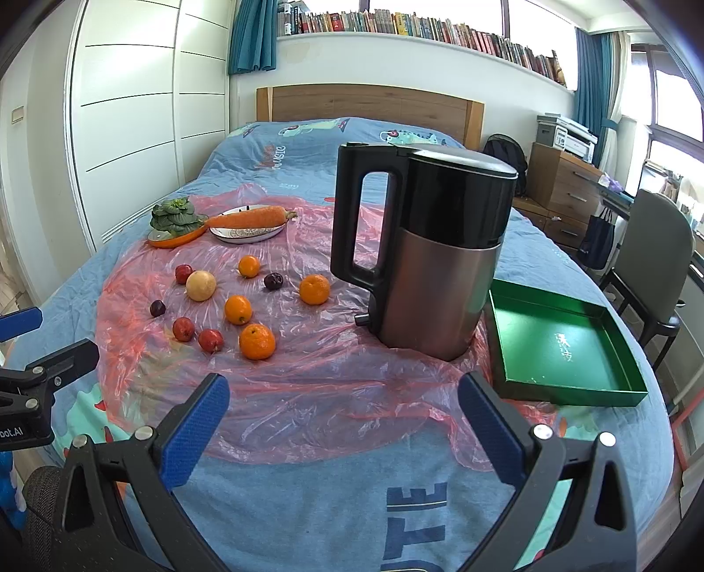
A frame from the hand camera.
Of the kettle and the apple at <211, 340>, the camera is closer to the kettle.
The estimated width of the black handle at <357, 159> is 6.5 centimetres.
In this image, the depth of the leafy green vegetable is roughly 53.8 centimetres.
